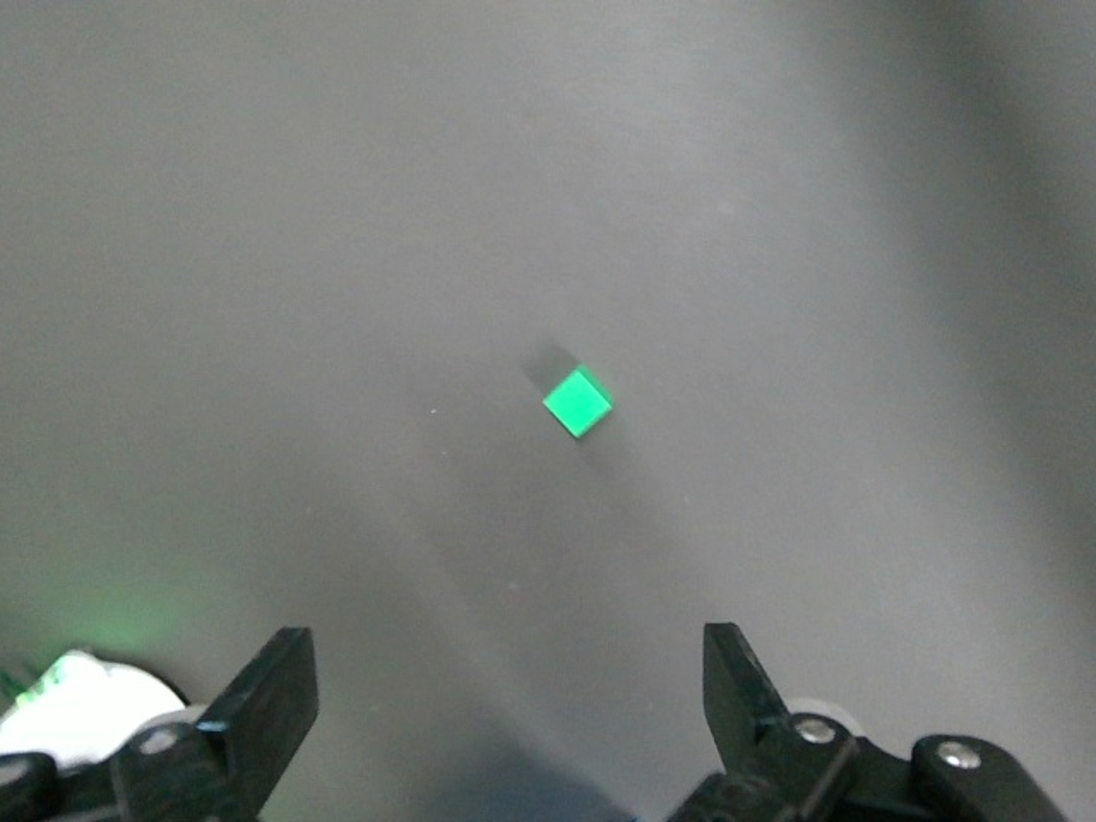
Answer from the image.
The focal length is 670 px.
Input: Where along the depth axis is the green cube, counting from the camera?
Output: Estimated at 48.1 cm.
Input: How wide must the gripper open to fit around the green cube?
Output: roughly 4.1 cm
